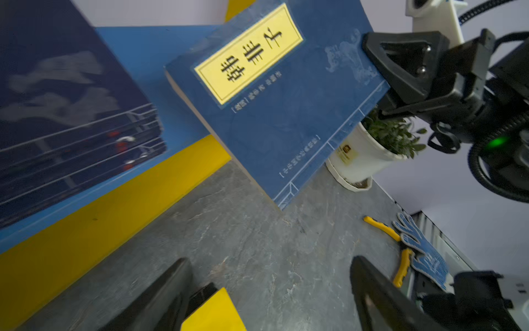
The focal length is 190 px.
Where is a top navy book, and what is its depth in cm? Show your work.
Position in the image: (280, 83)
Edge pixels: (240, 13), (345, 136)
Apparent size = √((345 − 240)² + (136 − 13)²) = 162 px
Real size ≈ 12.8 cm
Depth = focal length × real size ÷ apparent size = 190 × 12.8 ÷ 162 = 15.0 cm
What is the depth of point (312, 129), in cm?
16.1
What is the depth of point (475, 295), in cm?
30.5
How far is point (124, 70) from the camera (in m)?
0.14
